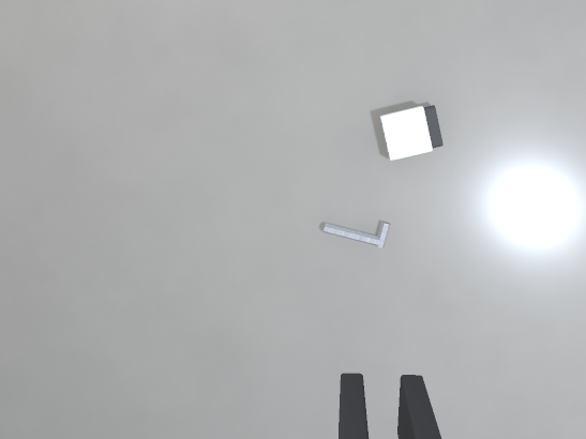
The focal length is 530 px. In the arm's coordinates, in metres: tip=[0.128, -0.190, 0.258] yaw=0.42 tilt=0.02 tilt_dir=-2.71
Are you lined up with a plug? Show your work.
Plug: at (411, 132)
Where the gripper would land: (356, 182)
Offset right in the picture ≈ 0.036 m
Offset up in the picture ≈ 0.038 m
Picture right, in the arm's axes = (cos(yaw), sin(yaw)) = (cos(0.42), sin(0.42)) = (0.913, 0.408)
Picture up, in the arm's axes = (-sin(yaw), cos(yaw)) = (-0.408, 0.913)
Move = offset right × picture right + offset up × picture up = 0.036 × (0.913, 0.408) + 0.038 × (-0.408, 0.913) = (0.017, 0.049) m
Goal = tip + move = (0.128, -0.190) + (0.017, 0.049) = (0.145, -0.141) m
Distance to move = √(0.017² + 0.049²) = 0.052 m
Lined up (within 0.02 m)? 0.052 ≥ 0.02, so no
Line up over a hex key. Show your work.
Hex key: at (360, 236)
Where the gripper would land: (356, 182)
Offset right in the picture ≈ 0.004 m
Offset up in the picture ≈ -0.038 m
Picture right, in the arm's axes = (cos(yaw), sin(yaw)) = (cos(0.42), sin(0.42)) = (0.913, 0.408)
Picture up, in the arm's axes = (-sin(yaw), cos(yaw)) = (-0.408, 0.913)
Move = offset right × picture right + offset up × picture up = 0.004 × (0.913, 0.408) + (-0.038) × (-0.408, 0.913) = (0.019, -0.033) m
Goal = tip + move = (0.128, -0.190) + (0.019, -0.033) = (0.147, -0.223) m
Distance to move = √(0.019² + (-0.033)²) = 0.038 m
Lined up before moving (within 0.02 m)? 0.038 ≥ 0.02, so no
